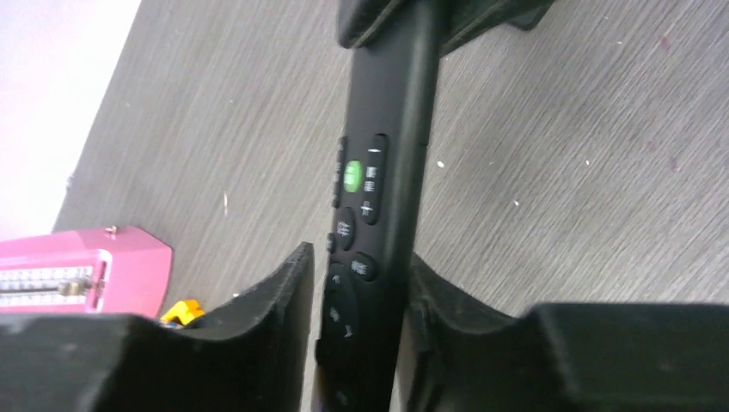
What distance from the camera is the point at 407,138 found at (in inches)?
3.37

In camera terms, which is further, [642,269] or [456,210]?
[456,210]

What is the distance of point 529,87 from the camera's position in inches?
10.05

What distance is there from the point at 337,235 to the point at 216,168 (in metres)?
0.351

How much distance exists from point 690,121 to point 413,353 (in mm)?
228

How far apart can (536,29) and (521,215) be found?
13.0 cm

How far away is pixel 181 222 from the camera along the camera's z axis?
437 mm

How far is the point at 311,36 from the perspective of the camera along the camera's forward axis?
356 mm

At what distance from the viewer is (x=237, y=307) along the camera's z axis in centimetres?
8.4

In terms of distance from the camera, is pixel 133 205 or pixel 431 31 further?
pixel 133 205

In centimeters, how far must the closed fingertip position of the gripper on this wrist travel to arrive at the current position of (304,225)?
20.3

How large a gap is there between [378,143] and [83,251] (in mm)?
420

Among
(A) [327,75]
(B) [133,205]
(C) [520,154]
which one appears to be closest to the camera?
(C) [520,154]

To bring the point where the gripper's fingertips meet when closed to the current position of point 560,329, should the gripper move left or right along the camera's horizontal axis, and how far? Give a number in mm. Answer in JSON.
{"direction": "right", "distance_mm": 22}

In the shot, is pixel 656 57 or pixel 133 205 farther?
pixel 133 205

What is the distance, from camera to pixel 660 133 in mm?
217

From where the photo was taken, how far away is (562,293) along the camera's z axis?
237 mm

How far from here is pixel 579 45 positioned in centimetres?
24.1

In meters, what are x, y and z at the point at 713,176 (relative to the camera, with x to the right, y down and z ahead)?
(0.194, -0.017, 0.204)

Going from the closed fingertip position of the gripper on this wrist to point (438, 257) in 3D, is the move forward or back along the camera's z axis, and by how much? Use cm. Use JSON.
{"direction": "forward", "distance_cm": 13.0}

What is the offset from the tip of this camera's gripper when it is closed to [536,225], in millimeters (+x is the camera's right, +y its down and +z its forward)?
(119, -6, 98)

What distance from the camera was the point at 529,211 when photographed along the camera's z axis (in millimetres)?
250

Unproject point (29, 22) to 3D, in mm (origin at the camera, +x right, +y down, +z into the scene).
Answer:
(-436, -240, 480)

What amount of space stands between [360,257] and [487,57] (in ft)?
0.768

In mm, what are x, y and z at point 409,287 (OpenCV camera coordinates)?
(12, 22, 100)

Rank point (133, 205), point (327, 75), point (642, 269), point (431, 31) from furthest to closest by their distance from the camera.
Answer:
1. point (133, 205)
2. point (327, 75)
3. point (642, 269)
4. point (431, 31)
